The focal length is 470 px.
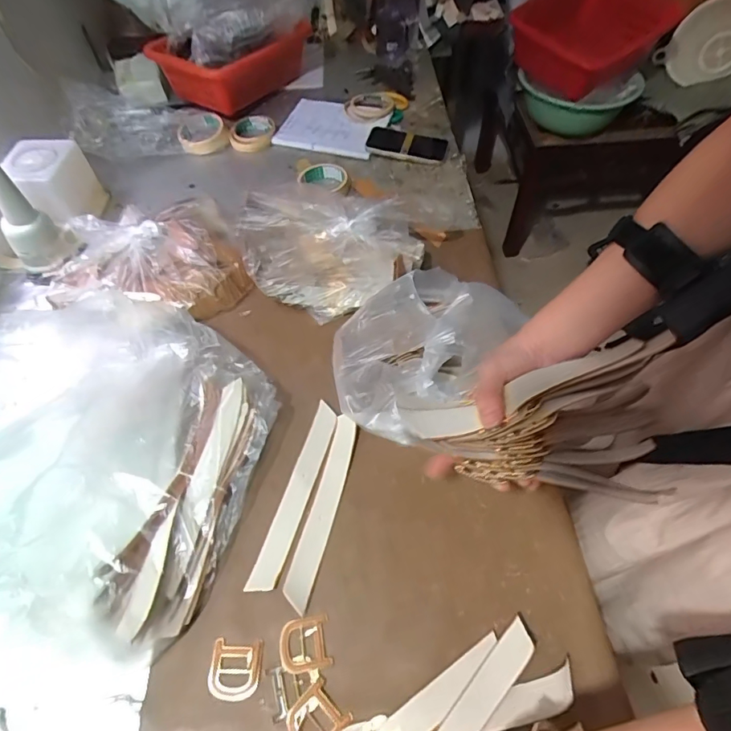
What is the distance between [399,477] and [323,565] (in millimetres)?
131

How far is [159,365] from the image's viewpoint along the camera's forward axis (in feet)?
1.992

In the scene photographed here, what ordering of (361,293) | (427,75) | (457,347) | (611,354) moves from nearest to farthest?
(611,354), (457,347), (361,293), (427,75)

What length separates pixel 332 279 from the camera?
712mm

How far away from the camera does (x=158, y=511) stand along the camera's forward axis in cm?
50.6

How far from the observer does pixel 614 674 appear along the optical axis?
460 millimetres

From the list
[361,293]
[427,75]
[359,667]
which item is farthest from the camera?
[427,75]

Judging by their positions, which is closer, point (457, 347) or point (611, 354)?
point (611, 354)

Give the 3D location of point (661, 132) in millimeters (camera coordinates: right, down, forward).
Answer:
(803, -631, 1285)

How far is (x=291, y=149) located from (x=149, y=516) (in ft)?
2.462

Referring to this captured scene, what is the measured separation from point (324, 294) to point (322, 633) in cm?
43.8

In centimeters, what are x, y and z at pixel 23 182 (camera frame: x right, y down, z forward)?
(-53.1, -28.4, 73.6)

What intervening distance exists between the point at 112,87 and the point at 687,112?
1461 millimetres

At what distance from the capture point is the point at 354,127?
97.4cm

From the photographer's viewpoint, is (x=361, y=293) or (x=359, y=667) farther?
(x=361, y=293)

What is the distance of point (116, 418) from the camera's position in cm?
52.8

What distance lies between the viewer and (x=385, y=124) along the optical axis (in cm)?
97.2

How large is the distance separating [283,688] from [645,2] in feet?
5.951

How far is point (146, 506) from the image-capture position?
20.01 inches

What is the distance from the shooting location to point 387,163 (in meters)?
0.927

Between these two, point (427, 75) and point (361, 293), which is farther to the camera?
point (427, 75)

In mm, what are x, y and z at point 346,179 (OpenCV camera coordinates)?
(-34, -336, 856)

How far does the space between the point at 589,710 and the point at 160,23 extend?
4.440 ft
